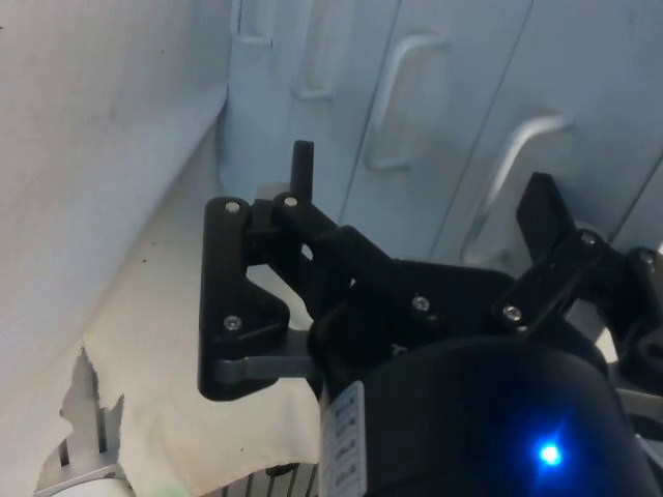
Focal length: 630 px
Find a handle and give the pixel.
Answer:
(x=508, y=171)
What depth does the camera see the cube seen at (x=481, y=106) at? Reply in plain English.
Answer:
I can't answer that: there isn't a cube in the photo.
